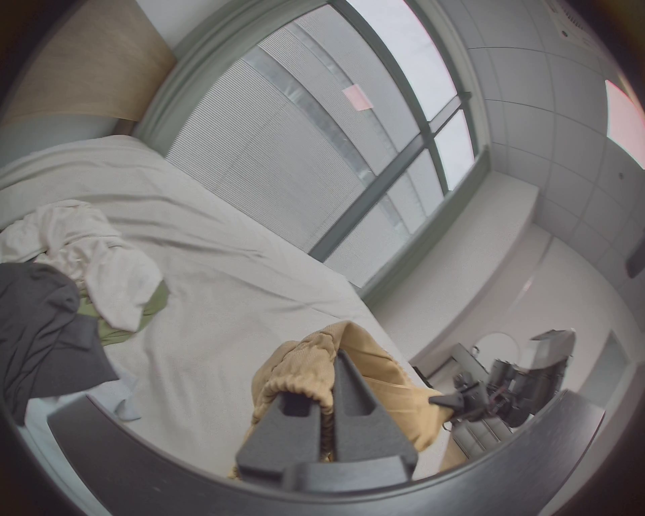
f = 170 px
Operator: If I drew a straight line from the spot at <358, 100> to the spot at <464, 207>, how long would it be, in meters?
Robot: About 1.8 metres
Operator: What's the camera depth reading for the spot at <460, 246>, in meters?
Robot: About 1.7 metres
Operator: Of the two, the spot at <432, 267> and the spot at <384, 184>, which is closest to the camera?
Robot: The spot at <384, 184>
